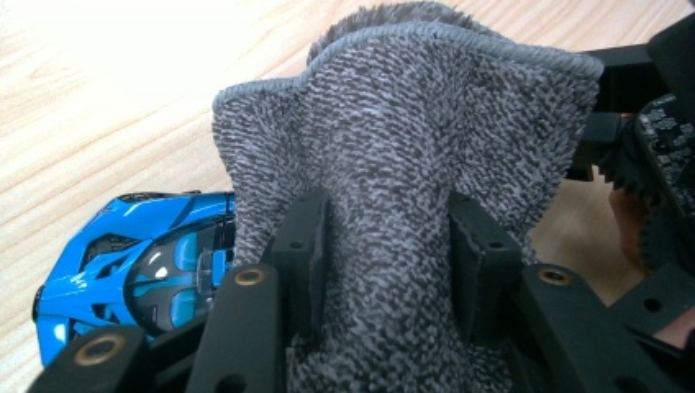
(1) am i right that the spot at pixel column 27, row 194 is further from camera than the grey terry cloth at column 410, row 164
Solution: Yes.
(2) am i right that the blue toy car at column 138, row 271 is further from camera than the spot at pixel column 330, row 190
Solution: Yes.
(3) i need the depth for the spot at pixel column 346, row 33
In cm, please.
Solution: Roughly 9.7 cm from the viewpoint.
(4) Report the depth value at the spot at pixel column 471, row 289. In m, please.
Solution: Depth: 0.071 m.
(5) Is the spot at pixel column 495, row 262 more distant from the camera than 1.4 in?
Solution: Yes.
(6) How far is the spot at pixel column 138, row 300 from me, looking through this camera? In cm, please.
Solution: I'd say 10.8 cm.
